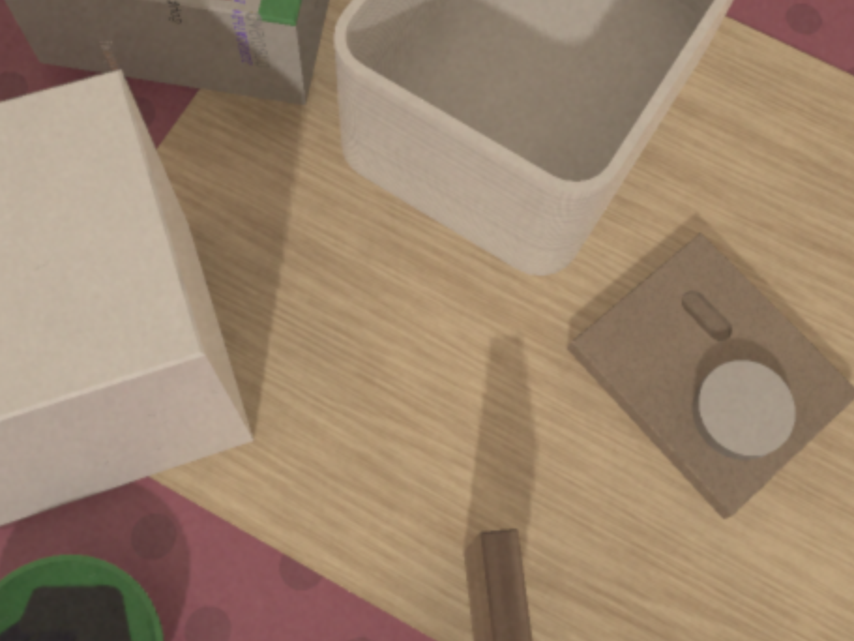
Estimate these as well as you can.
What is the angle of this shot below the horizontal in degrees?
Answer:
72
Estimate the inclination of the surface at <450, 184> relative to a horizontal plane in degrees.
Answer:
90
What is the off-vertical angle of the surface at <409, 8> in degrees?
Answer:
0
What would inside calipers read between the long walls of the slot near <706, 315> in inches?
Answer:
0.3
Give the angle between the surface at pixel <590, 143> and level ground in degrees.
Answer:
0
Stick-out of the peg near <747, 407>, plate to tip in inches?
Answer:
0.3
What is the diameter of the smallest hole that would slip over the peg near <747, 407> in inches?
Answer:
1.1
